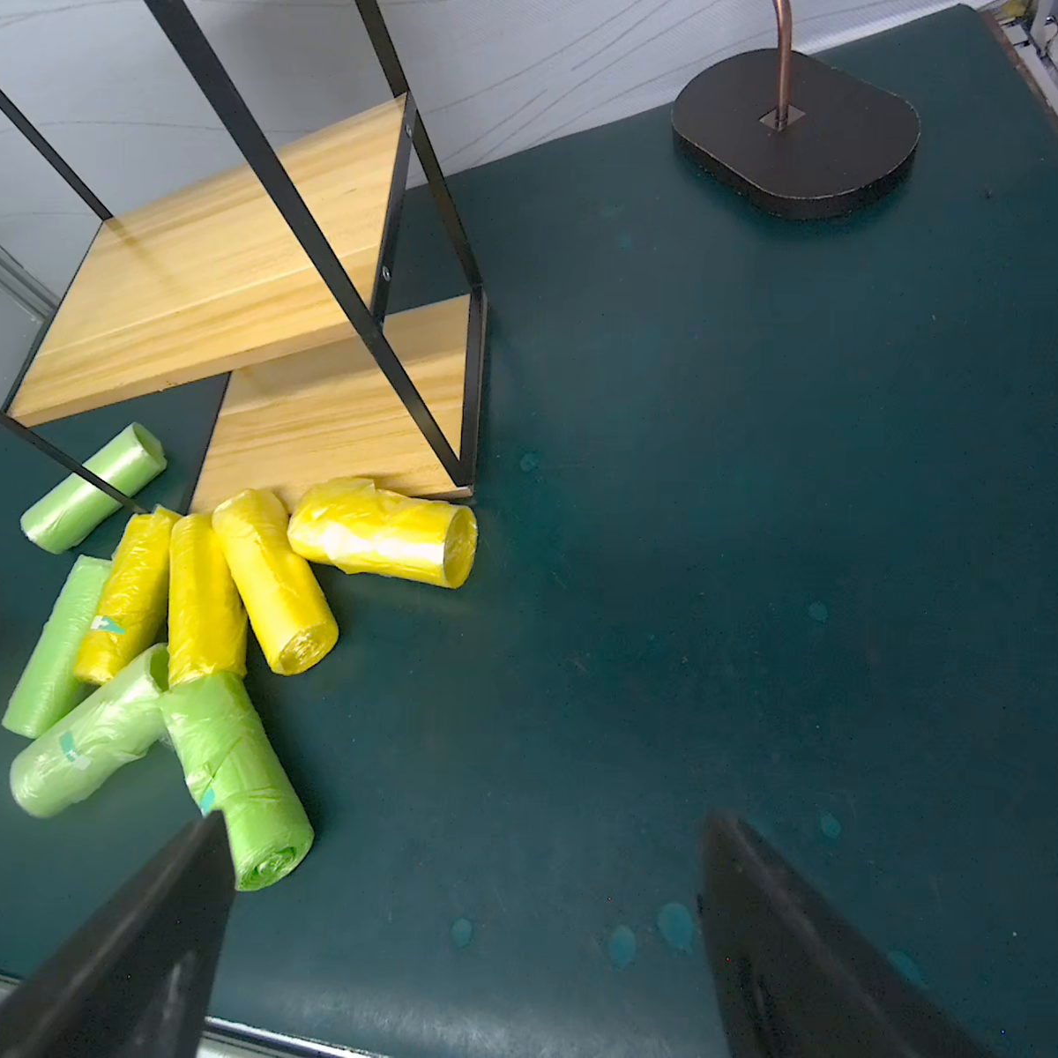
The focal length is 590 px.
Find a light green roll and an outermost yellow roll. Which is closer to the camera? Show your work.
Light green roll: pixel (237, 780), depth ≈ 36.3 cm
Outermost yellow roll: pixel (285, 600), depth ≈ 41.7 cm
Depths: 36.3 < 41.7
Closer to the camera: light green roll
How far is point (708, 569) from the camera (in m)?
0.362
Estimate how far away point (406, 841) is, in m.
0.356
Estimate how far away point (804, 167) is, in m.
0.452
